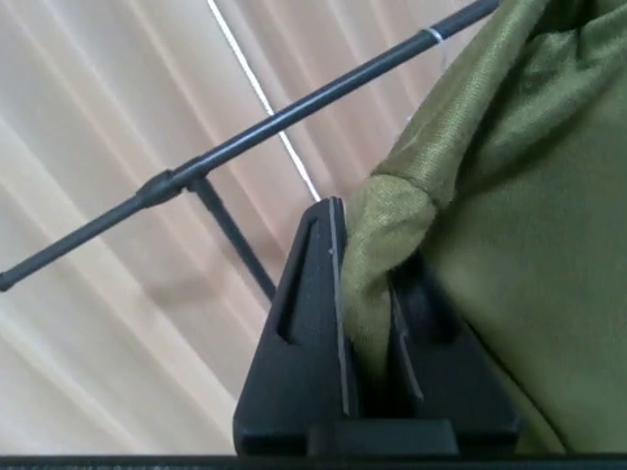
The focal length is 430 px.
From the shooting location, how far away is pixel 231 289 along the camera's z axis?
782 mm

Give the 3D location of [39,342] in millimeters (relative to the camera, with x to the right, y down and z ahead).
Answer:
(-488, 192, 756)

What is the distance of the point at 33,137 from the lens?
24.68 inches

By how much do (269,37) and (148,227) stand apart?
365 mm

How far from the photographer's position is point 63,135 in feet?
2.09

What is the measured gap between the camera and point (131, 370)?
0.82 m

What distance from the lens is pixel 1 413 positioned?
0.79 metres

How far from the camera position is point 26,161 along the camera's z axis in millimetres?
633

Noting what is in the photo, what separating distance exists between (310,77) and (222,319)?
0.46m

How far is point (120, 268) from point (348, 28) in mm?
547

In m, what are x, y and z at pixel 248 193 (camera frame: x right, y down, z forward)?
(-0.110, -0.071, 0.726)

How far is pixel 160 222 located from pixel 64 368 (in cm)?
34.5

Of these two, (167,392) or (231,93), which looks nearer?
(231,93)

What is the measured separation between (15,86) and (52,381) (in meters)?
0.52

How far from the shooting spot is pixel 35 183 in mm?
648

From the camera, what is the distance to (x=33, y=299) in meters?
0.73

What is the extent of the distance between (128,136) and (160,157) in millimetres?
53

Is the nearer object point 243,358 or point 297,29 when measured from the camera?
point 297,29

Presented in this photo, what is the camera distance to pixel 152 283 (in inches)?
29.78

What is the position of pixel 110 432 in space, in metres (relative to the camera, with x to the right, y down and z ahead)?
(-0.411, 0.401, 0.858)

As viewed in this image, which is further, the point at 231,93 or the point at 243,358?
the point at 243,358
